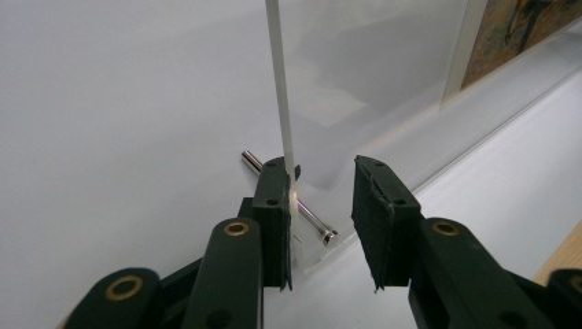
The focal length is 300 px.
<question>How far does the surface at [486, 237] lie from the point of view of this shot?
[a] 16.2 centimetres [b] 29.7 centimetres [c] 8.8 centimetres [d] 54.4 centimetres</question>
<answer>[a]</answer>
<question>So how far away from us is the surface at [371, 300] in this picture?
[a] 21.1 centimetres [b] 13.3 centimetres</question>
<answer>[b]</answer>
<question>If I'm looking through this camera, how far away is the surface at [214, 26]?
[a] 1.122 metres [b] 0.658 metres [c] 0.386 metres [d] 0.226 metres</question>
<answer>[d]</answer>
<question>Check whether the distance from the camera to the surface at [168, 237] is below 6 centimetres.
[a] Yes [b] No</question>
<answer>[b]</answer>
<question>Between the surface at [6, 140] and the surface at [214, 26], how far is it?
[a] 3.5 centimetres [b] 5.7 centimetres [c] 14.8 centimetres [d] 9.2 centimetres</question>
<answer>[c]</answer>
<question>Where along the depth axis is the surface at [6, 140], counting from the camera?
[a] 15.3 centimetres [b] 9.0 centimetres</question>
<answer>[a]</answer>
